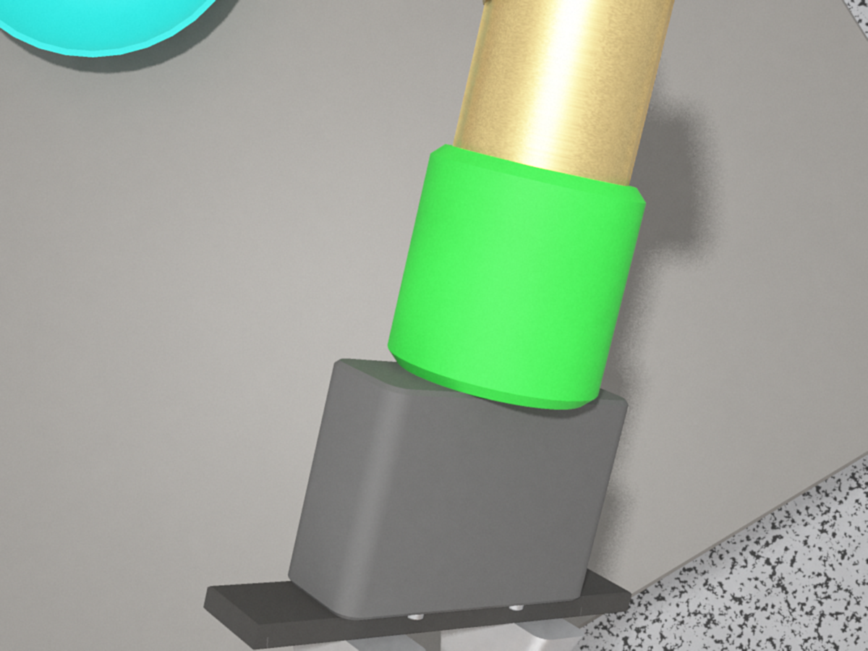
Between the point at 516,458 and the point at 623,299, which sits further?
the point at 623,299

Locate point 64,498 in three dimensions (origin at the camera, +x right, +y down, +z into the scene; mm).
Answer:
(-188, 88, 682)

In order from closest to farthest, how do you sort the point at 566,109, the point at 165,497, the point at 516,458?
the point at 566,109, the point at 516,458, the point at 165,497

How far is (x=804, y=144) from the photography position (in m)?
0.697

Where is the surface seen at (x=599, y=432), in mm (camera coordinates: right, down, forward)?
(43, 28, 346)

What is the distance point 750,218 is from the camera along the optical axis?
69.4 cm

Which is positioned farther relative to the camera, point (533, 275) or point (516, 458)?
point (516, 458)

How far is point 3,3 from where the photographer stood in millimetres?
678

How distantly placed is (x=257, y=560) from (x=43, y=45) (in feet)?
0.911

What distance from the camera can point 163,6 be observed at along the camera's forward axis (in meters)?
0.691

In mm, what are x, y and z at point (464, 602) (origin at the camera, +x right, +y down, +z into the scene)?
(8, 68, 331)

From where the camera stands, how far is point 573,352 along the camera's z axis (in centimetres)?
31.3

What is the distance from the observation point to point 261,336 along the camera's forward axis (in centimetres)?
68.9

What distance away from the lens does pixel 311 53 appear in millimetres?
700

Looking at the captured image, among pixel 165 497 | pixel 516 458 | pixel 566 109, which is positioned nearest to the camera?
pixel 566 109

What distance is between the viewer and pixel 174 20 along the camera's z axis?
67.6 centimetres

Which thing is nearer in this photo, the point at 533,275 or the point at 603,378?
the point at 533,275

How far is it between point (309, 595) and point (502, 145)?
0.115 metres

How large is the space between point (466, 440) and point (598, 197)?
6.5cm

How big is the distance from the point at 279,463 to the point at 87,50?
0.744 ft

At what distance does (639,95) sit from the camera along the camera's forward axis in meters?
0.313

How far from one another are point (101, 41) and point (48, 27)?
0.029m

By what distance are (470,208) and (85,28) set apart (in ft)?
1.447
